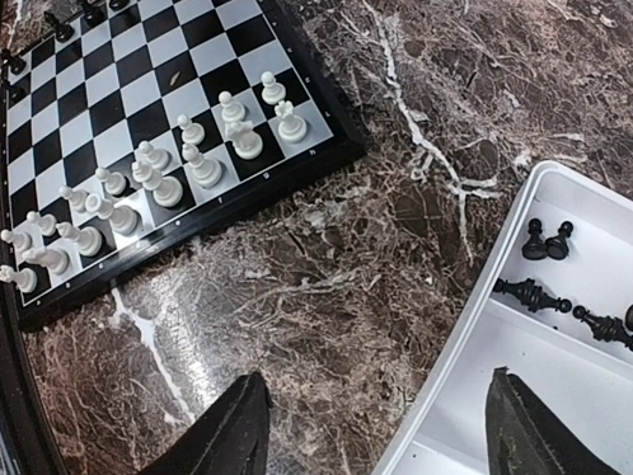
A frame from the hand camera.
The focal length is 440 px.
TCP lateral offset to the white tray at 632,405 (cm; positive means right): +15.0
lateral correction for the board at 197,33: left
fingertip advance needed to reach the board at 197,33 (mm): 267
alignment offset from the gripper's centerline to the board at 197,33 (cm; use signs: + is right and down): -14.1, -5.5
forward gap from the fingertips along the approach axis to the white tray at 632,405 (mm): 62
